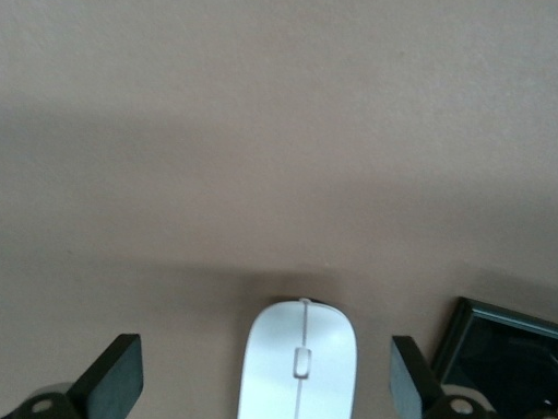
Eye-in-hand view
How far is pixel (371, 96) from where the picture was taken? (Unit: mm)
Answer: 196 millimeters
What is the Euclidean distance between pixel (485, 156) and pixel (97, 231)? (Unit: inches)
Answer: 7.6 inches
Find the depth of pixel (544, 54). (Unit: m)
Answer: 0.193 meters
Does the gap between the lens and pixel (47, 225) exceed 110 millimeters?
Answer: yes
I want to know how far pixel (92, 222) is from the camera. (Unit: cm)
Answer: 20.6 centimeters
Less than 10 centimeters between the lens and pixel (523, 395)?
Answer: no
